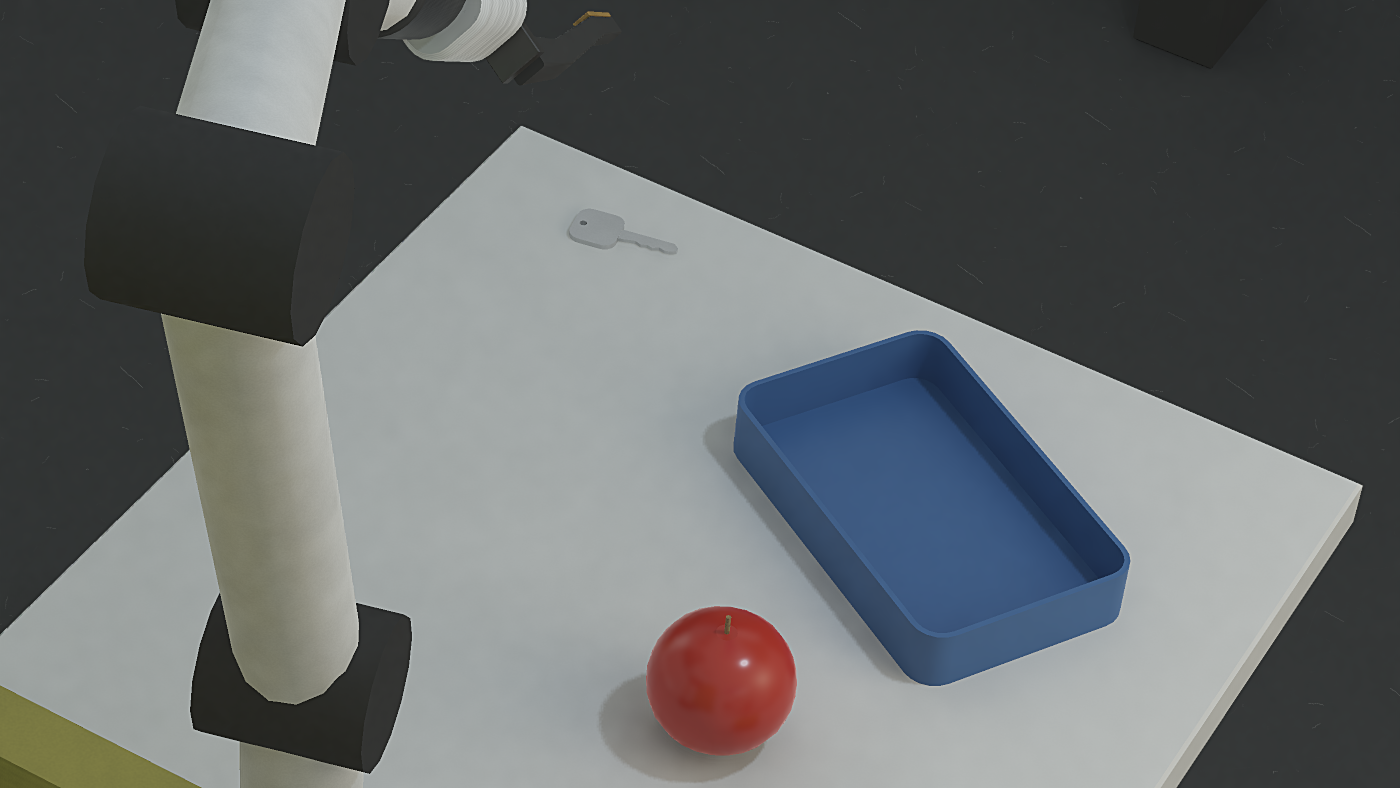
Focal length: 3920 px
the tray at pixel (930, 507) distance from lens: 6.5 ft
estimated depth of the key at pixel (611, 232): 6.9 ft
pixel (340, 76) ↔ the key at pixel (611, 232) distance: 3.6 ft
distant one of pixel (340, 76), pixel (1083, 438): pixel (340, 76)
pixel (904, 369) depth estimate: 6.7 ft
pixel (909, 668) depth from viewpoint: 6.2 ft
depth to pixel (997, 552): 6.4 ft
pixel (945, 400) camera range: 6.7 ft
